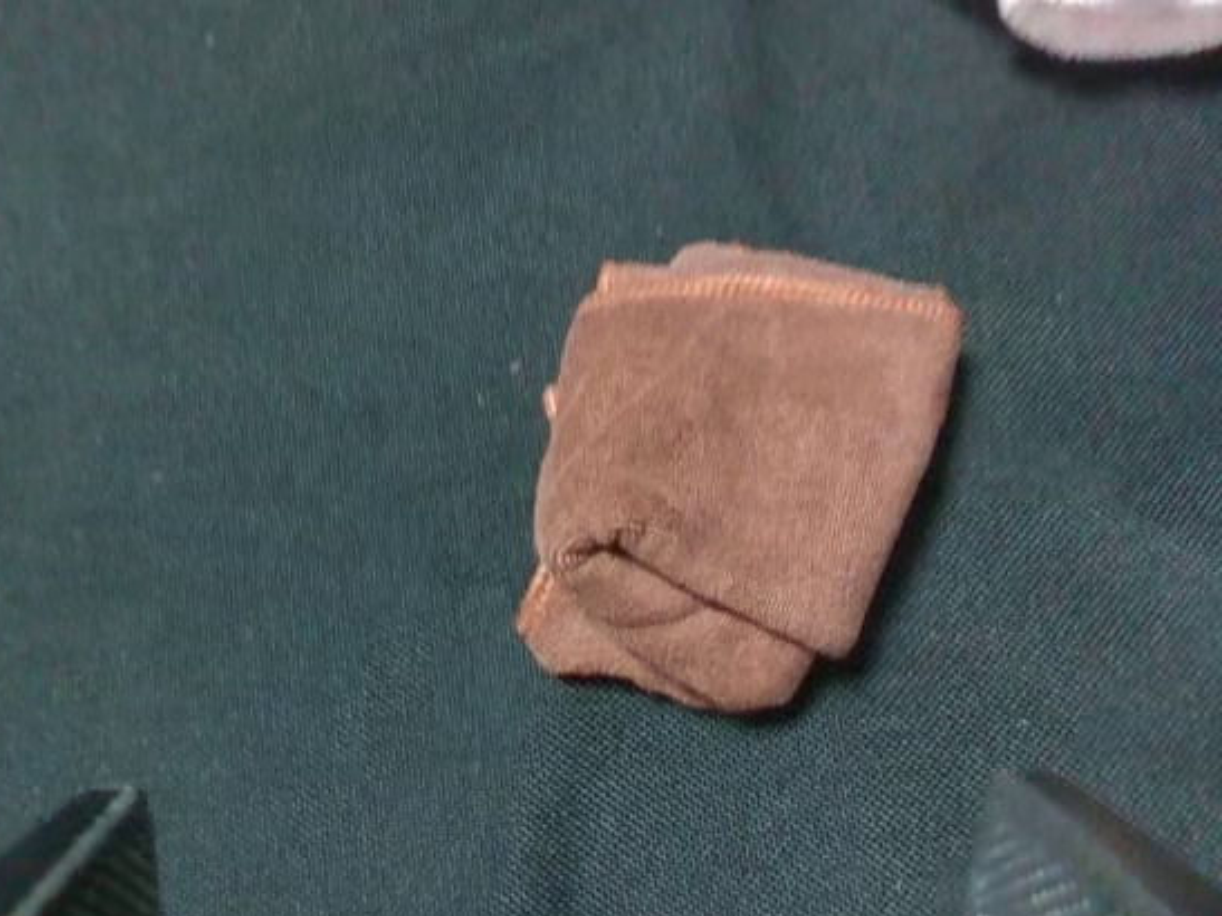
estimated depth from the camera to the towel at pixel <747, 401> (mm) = 321
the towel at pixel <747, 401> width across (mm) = 85
